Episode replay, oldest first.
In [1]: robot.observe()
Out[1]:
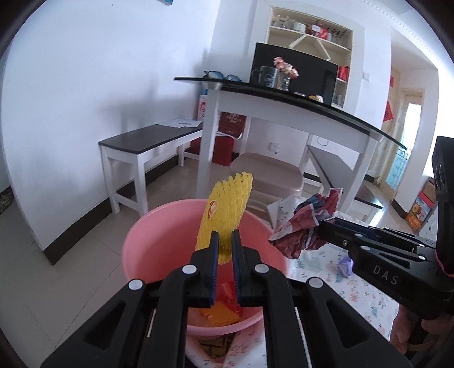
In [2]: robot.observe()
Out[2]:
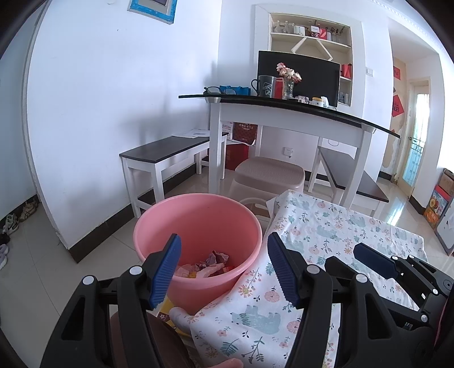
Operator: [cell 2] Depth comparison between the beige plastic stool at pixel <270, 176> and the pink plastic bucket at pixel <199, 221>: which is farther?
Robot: The beige plastic stool is further away.
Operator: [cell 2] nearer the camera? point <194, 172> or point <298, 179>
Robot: Point <298, 179> sits closer.
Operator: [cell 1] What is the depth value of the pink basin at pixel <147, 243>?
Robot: The depth is 0.247 meters.
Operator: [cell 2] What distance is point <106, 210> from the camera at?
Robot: Its depth is about 0.852 meters.
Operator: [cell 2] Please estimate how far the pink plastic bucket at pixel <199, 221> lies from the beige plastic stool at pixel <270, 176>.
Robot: That's roughly 0.353 meters.
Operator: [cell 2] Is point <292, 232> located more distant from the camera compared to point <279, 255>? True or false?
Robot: true
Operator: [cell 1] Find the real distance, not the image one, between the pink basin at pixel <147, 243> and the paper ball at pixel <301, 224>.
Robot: Looks like 0.221 meters.
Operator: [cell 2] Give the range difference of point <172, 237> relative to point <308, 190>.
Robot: -1.447 meters, approximately.
